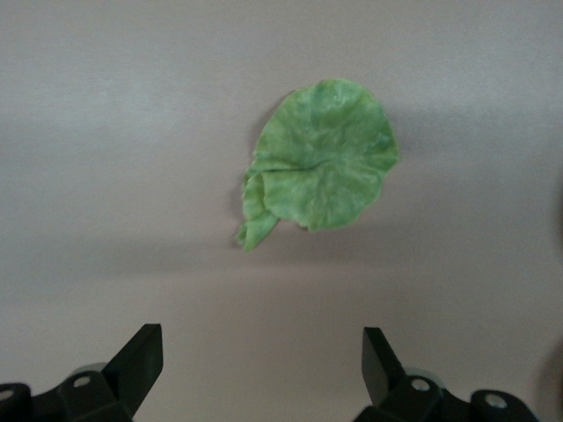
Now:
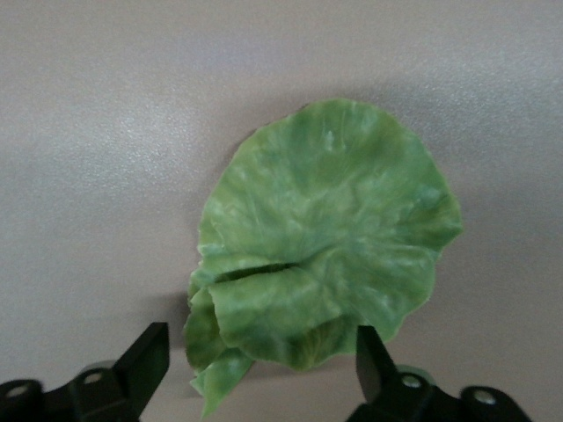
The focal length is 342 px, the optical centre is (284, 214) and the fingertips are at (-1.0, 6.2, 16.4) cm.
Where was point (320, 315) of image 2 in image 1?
[317, 198]
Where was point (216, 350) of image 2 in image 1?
[257, 212]
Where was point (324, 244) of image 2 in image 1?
[323, 159]
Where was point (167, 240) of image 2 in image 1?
[237, 147]
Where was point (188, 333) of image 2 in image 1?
[244, 199]
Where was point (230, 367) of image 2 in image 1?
[263, 223]
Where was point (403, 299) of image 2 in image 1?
[363, 198]
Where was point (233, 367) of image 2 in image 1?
[265, 223]
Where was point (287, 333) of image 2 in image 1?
[300, 203]
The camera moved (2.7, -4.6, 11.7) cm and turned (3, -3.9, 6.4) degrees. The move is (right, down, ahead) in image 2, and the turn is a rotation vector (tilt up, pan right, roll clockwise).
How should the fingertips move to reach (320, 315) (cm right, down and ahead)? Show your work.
In image 1: (317, 198)
Lens distortion: small
With the camera's turn undone = (317, 198) rotated by (-3, 3.9, -6.4) degrees = (340, 211)
Parallax in y = 211 - 315 = -104 px
Pixels from centre = 211 - 214 = -3 px
Depth = (focal length * move down - pixels from centre * move ahead) / parallax = (342 * (-4.6) - (-3) * 11.7) / (-104) = (-1573.2 - (-35.1)) / (-104) = -1538.1 / (-104) = 14.8 cm
Right of the camera = (x - centre x) * depth / focal length = (320 - 284) * 14.8 / 342 = 1.6 cm
Down from the camera = (y - centre y) * depth / focal length = (315 - 214) * 14.8 / 342 = 4.4 cm
Offset = (right, down, depth) - fingertips = (1.6, 4.4, 14.8) - (-1.0, 6.2, 16.4) = (2.6, -1.8, -1.6) cm
If I closed now, would that point be between the fingertips? no
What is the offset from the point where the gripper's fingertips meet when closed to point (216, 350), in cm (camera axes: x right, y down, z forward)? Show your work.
In image 1: (257, 212)
Lens distortion: small
With the camera's turn undone = (257, 212) rotated by (-3, 3.9, -6.4) degrees = (281, 232)
Parallax in y = 232 - 350 = -118 px
Pixels from centre = 232 - 214 = 18 px
Depth = (focal length * move down - pixels from centre * move ahead) / parallax = (342 * (-4.6) - 18 * 11.7) / (-118) = (-1573.2 - 210.6) / (-118) = -1783.8 / (-118) = 15.1 cm
Right of the camera = (x - centre x) * depth / focal length = (216 - 284) * 15.1 / 342 = -3.0 cm
Down from the camera = (y - centre y) * depth / focal length = (350 - 214) * 15.1 / 342 = 6.0 cm
Offset = (right, down, depth) - fingertips = (-3.0, 6.0, 15.1) - (-1.0, 6.2, 16.4) = (-2.0, -0.2, -1.3) cm
If I closed now, would that point be between the fingertips? yes
